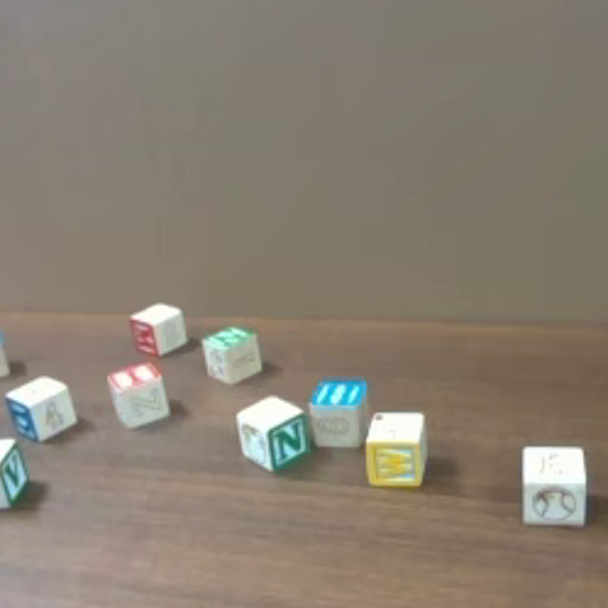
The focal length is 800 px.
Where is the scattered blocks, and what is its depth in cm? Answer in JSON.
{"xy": [272, 435], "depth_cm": 46.2}
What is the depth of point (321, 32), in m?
0.580
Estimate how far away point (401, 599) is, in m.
0.362
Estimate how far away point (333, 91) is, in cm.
59.7
